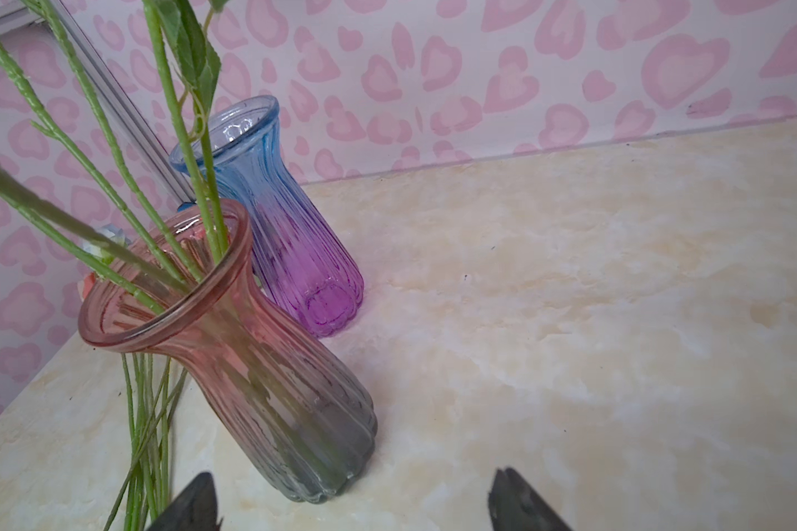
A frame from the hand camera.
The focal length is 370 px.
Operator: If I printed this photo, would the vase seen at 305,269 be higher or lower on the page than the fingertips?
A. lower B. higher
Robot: B
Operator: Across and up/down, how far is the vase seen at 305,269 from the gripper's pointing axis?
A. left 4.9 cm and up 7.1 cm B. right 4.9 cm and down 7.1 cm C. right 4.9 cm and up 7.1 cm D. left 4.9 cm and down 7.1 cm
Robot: D
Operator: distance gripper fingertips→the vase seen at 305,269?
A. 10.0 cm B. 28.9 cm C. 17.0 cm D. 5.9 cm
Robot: B
